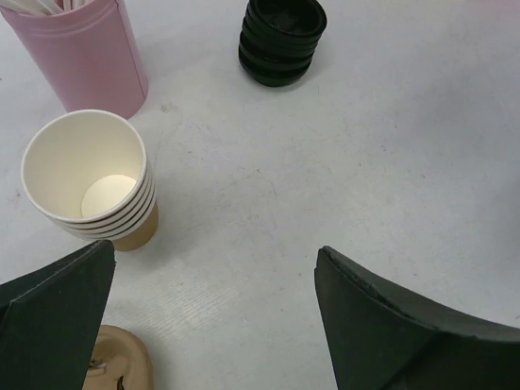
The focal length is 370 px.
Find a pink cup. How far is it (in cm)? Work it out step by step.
Location: (83, 48)
Edges: (40, 69), (135, 42)
Span in the image = √((135 − 40)² + (69 − 42)²) = 99 px
Real span ≈ 9.4 cm
Depth = focal length × real span / span in the image = 370 × 9.4 / 99 = 35.1 cm
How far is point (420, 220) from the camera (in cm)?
39.6
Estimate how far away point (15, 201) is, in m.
0.40
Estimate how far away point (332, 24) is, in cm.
49.0
